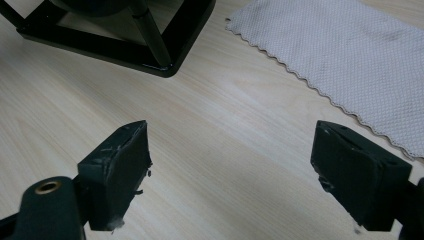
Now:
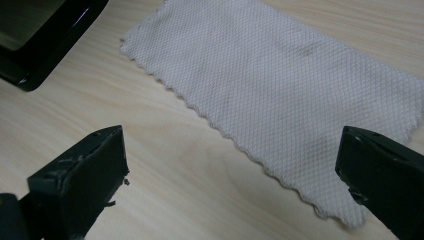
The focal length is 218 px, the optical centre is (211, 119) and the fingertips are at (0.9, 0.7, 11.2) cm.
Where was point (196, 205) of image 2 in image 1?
[299, 142]
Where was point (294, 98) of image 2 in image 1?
[381, 71]
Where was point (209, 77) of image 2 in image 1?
[306, 51]
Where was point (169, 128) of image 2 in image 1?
[273, 86]
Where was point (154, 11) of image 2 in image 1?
[254, 0]
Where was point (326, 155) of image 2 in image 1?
[412, 114]
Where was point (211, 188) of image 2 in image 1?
[312, 131]
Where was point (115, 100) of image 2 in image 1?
[225, 63]
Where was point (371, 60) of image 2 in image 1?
out of view
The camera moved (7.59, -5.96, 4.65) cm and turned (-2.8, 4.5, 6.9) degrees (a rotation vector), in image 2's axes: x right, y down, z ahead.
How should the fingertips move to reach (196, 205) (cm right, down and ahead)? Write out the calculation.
Same point in image 1: (299, 142)
Lens distortion: small
With the camera's turn undone = (299, 142) rotated by (2.8, -4.5, -6.9) degrees = (281, 121)
Disparity in x = 281 - 196 = 85 px
Pixels from centre = 281 - 211 = 70 px
Depth = (focal length * move right - pixels from centre * move ahead) / disparity = (218 * 7.59 - 70 * 4.65) / 85 = (1654.62 - 325.5) / 85 = 1329.12 / 85 = 15.6 cm
Right of the camera = (x - centre x) * depth / focal length = (196 - 211) * 15.6 / 218 = -1.1 cm
Down from the camera = (y - centre y) * depth / focal length = (205 - 119) * 15.6 / 218 = 6.2 cm
Offset = (right, down, depth) - fingertips = (-1.1, 6.2, 15.6) - (0.9, 0.7, 11.2) = (-2.0, 5.5, 4.4) cm
Between the fingers? no
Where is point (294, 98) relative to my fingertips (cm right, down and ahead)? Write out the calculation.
Same point in image 1: (381, 71)
Lens distortion: small
With the camera's turn undone = (381, 71) rotated by (2.8, -4.5, -6.9) degrees = (350, 44)
Disparity in x = 350 - 294 = 56 px
Pixels from centre = 350 - 211 = 139 px
Depth = (focal length * move right - pixels from centre * move ahead) / disparity = (218 * 7.59 - 139 * 4.65) / 56 = (1654.62 - 646.35) / 56 = 1008.27 / 56 = 18.0 cm
Right of the camera = (x - centre x) * depth / focal length = (294 - 211) * 18.0 / 218 = 6.9 cm
Down from the camera = (y - centre y) * depth / focal length = (98 - 119) * 18.0 / 218 = -1.7 cm
Offset = (right, down, depth) - fingertips = (6.9, -1.7, 18.0) - (0.9, 0.7, 11.2) = (6.0, -2.4, 6.8) cm
Between the fingers? no
